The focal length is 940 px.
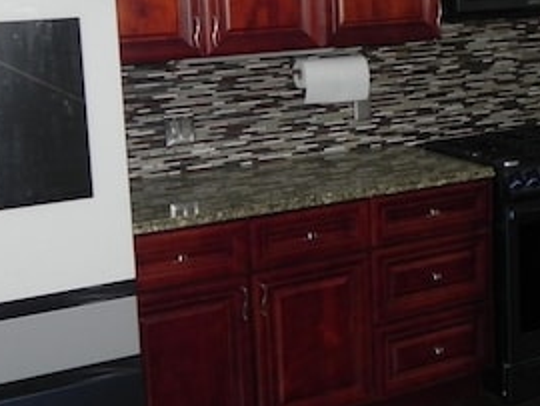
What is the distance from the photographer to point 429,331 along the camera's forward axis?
3490mm

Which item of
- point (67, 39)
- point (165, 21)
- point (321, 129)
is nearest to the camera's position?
point (67, 39)

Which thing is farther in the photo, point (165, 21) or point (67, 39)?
point (165, 21)

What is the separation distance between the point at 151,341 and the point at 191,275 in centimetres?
24

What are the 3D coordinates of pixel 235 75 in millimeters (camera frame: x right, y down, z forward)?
(-132, -484, 3543)

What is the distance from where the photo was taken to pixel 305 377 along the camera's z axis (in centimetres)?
331

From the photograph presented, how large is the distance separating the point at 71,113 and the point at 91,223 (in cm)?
30

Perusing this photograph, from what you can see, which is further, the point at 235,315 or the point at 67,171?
the point at 235,315

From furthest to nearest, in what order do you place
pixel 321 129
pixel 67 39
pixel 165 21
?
pixel 321 129
pixel 165 21
pixel 67 39

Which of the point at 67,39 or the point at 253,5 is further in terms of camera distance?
the point at 253,5

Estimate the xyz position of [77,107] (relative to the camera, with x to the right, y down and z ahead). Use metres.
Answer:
(-0.51, -0.26, 2.52)

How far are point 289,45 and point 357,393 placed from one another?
1.25 m

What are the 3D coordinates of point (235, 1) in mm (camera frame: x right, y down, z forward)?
(-120, -691, 3191)

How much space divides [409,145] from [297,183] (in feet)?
2.55

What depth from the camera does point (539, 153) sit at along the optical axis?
11.6 feet

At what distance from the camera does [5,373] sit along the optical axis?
2.58m

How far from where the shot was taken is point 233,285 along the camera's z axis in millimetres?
3107

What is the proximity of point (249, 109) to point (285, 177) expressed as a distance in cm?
34

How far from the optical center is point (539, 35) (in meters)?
4.13

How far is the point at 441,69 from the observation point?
394 centimetres

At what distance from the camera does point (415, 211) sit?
3361 mm

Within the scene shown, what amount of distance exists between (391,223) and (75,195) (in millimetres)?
1221

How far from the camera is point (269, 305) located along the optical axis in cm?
319
